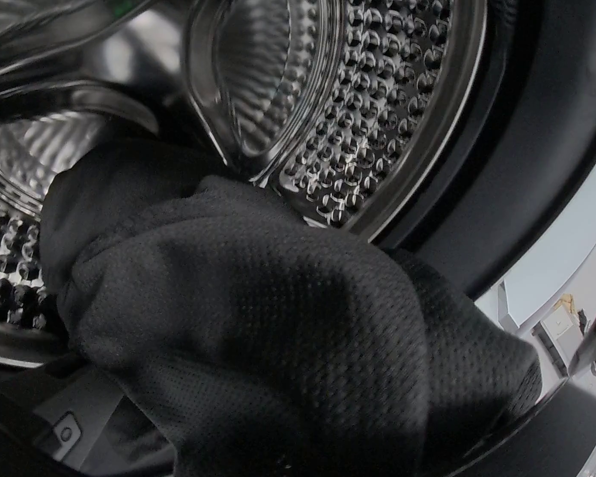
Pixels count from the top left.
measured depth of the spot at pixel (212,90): 18.8 cm
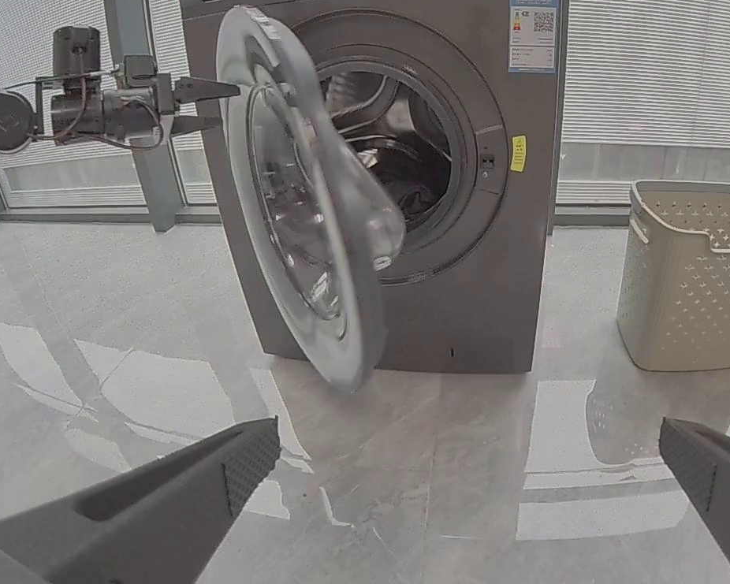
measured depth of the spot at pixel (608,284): 99.1 cm
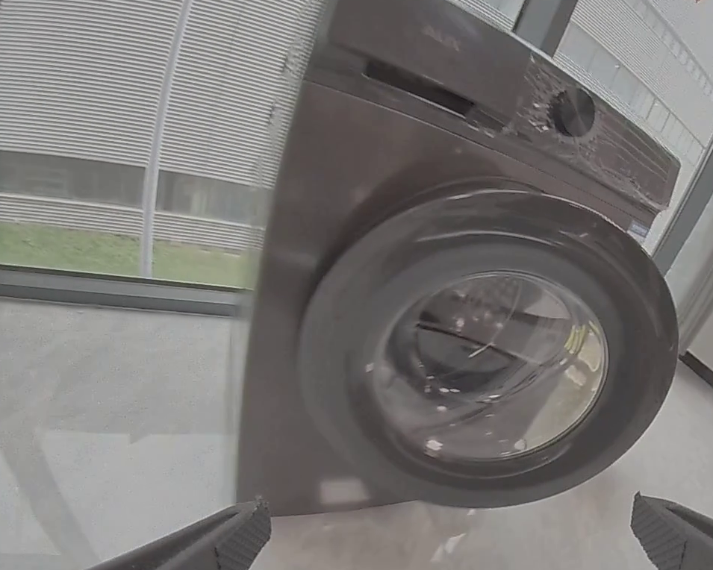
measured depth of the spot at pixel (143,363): 92.5 cm
